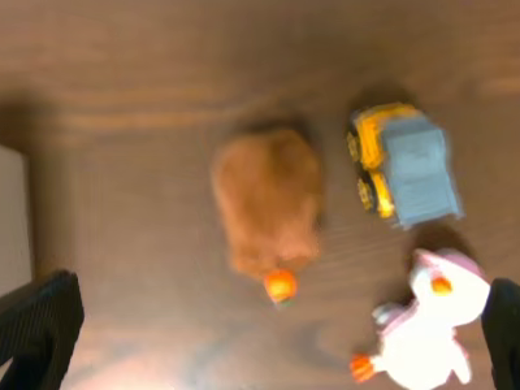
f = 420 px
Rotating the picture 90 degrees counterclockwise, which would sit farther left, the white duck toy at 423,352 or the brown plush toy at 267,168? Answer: the brown plush toy
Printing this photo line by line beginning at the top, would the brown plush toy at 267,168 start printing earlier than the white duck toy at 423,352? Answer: yes
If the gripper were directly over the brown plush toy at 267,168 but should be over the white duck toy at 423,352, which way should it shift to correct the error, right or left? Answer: right
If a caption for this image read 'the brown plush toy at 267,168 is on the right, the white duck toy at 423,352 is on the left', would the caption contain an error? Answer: yes
